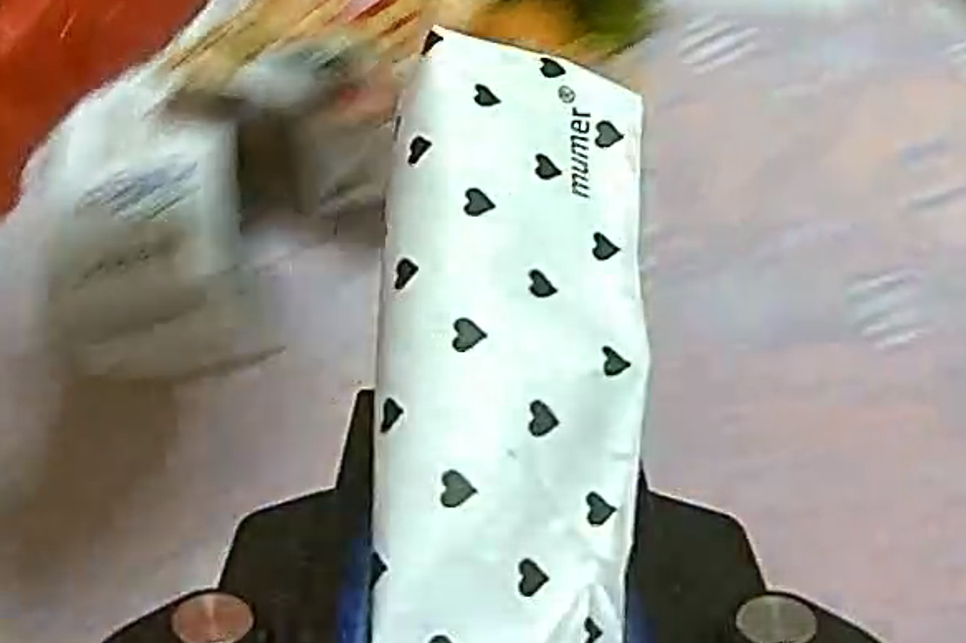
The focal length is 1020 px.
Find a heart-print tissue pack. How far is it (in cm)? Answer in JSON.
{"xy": [511, 293], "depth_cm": 10.3}
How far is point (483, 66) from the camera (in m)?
0.118
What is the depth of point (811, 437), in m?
0.236
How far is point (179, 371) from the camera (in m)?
0.270
